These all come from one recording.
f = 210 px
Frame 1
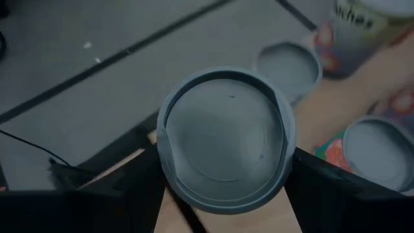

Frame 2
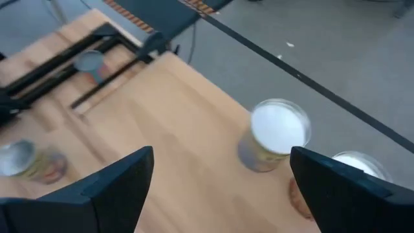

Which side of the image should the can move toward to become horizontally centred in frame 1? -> Left.
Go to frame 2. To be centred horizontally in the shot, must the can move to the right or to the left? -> Right.
